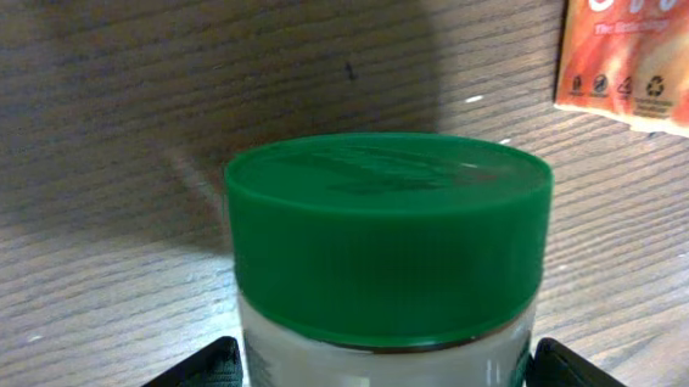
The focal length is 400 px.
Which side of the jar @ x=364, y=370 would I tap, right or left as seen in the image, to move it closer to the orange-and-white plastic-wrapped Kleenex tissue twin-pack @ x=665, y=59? left
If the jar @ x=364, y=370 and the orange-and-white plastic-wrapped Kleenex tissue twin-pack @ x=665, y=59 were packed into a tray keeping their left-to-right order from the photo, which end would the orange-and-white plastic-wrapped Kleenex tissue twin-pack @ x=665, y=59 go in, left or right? right
